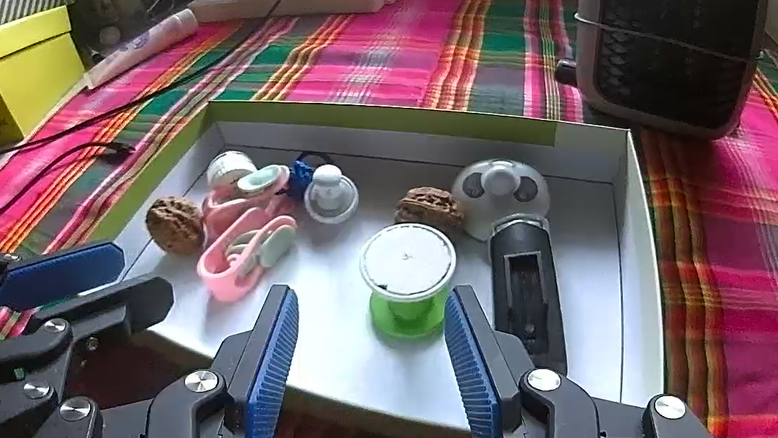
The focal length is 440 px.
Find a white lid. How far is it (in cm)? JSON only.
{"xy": [407, 260], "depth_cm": 15.2}
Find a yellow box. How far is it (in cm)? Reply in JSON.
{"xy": [21, 87], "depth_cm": 35.8}
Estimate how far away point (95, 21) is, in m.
0.52
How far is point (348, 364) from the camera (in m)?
0.16
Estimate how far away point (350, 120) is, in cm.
23.2
